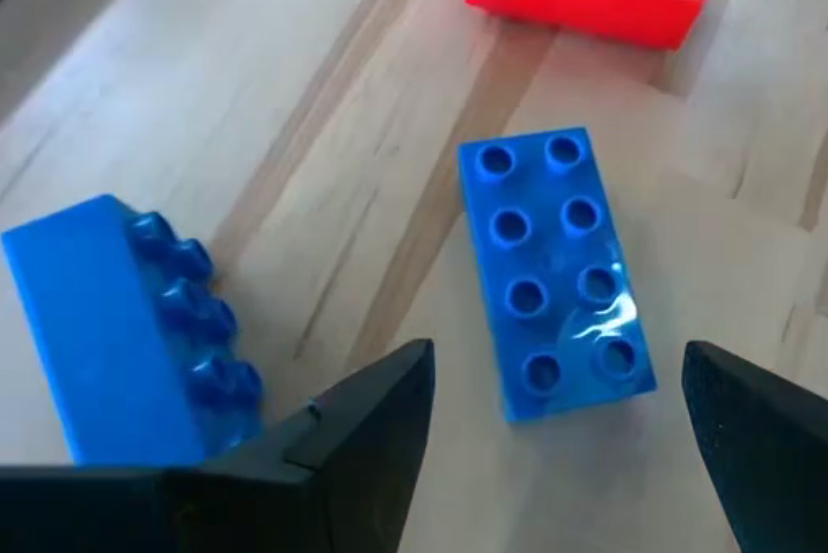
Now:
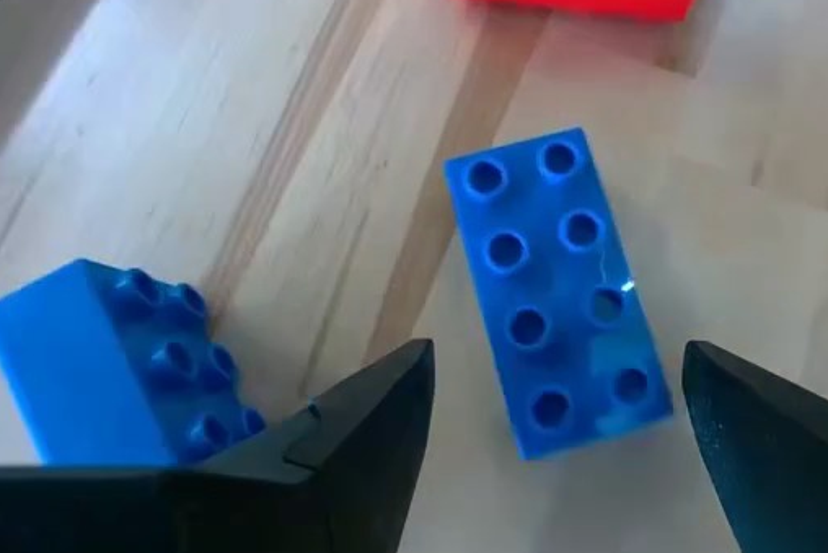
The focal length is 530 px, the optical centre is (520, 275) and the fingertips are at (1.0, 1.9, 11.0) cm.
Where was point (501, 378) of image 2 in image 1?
[497, 342]
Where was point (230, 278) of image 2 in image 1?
[237, 242]
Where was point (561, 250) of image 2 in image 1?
[562, 231]
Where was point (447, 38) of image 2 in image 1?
[464, 42]
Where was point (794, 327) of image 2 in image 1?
[766, 327]
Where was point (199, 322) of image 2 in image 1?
[205, 277]
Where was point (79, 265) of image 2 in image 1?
[103, 200]
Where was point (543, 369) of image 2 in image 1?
[538, 336]
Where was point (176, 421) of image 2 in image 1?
[183, 355]
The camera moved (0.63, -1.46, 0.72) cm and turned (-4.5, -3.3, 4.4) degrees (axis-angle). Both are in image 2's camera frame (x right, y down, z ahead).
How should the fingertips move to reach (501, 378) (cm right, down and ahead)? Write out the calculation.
Match in image 1: (497, 342)
Lens distortion: small
Without the rotation = (497, 342) rotated by (4.5, 3.3, -4.4) degrees = (531, 300)
Shift in y = 300 − 378 = -78 px
Pixels from centre = 300 − 275 = 25 px
Depth = (focal length × move down − pixels from centre × move ahead) ÷ shift = (530 × (-1.46) − 25 × 0.72) ÷ (-78) = (-773.8 − 18) ÷ (-78) = -791.8 ÷ (-78) = 10.2 cm
Right of the camera = (x − centre x) × depth ÷ focal length = (501 − 520) × 10.2 ÷ 530 = -0.4 cm
Down from the camera = (y − centre y) × depth ÷ focal length = (378 − 275) × 10.2 ÷ 530 = 2.0 cm
Offset = (right, down, depth) − fingertips = (-0.4, 2.0, 10.2) − (1.0, 1.9, 11.0) = (-1.4, 0.1, -0.8) cm
Is that point where the fingertips would close? yes
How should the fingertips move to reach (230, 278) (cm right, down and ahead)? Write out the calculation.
Match in image 1: (237, 242)
Lens distortion: small
Without the rotation = (237, 242) rotated by (4.5, 3.3, -4.4) degrees = (270, 222)
Shift in y = 222 − 278 = -56 px
Pixels from centre = 222 − 275 = -53 px
Depth = (focal length × move down − pixels from centre × move ahead) ÷ shift = (530 × (-1.46) − (-53) × 0.72) ÷ (-56) = (-773.8 − (-38.16)) ÷ (-56) = -735.64 ÷ (-56) = 13.1 cm
Right of the camera = (x − centre x) × depth ÷ focal length = (230 − 520) × 13.1 ÷ 530 = -7.2 cm
Down from the camera = (y − centre y) × depth ÷ focal length = (278 − 275) × 13.1 ÷ 530 = 0.1 cm
Offset = (right, down, depth) − fingertips = (-7.2, 0.1, 13.1) − (1.0, 1.9, 11.0) = (-8.2, -1.8, 2.1) cm
Is that point where the fingertips would close? no
